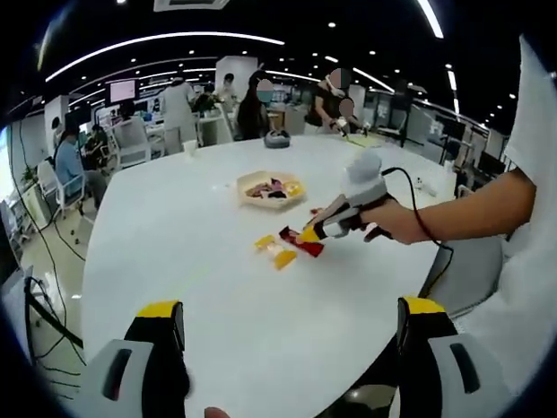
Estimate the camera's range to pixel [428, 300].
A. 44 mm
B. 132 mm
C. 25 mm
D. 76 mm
D

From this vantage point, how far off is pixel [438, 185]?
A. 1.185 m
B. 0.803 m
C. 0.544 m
B

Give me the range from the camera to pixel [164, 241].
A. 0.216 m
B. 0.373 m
B

